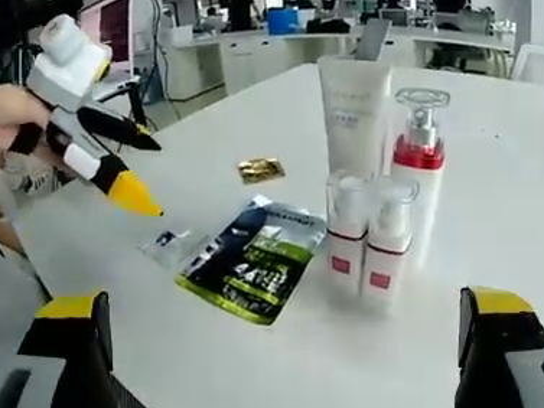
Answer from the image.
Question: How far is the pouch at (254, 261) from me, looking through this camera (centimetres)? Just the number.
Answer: 30.8

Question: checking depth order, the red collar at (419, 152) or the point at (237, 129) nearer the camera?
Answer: red collar at (419, 152)

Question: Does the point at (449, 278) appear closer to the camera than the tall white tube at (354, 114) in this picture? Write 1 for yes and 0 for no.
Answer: 0

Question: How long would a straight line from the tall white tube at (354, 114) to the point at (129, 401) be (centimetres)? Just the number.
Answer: 29.4

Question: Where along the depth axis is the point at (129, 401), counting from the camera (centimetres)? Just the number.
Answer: 19.4

